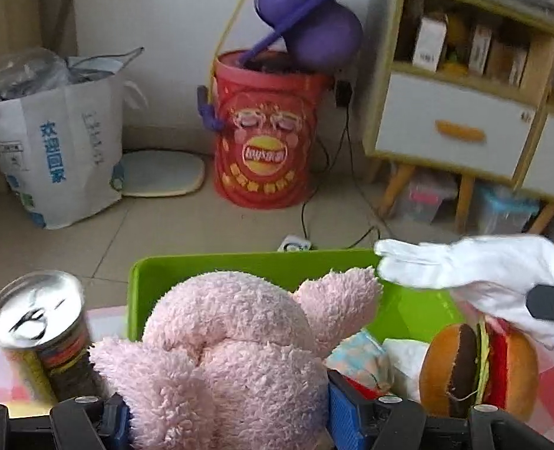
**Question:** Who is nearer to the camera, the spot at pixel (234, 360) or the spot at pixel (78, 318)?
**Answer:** the spot at pixel (234, 360)

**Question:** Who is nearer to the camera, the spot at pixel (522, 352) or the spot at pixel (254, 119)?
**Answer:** the spot at pixel (522, 352)

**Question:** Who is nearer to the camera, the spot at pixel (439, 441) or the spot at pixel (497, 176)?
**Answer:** the spot at pixel (439, 441)

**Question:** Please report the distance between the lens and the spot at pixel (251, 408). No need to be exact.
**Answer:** 11 cm

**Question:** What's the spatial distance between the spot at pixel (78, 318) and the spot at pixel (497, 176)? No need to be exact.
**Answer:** 102 cm

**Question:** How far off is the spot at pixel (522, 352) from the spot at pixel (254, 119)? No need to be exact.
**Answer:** 84 cm

